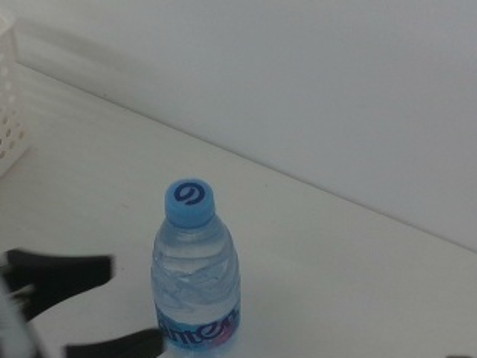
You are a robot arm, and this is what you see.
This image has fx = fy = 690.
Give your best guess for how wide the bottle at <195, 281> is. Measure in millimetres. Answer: 61
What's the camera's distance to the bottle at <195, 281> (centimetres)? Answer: 46.8
